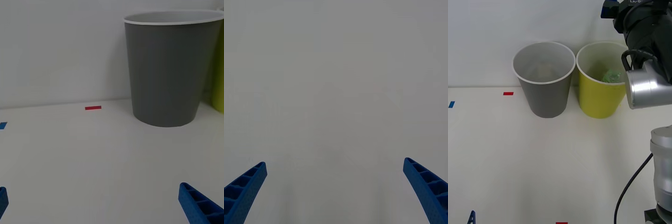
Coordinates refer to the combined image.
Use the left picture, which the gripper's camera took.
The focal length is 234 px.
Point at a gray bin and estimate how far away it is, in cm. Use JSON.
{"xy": [170, 71], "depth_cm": 44.8}
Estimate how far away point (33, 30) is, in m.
0.571
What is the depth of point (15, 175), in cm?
42.2
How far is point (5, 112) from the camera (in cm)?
66.0
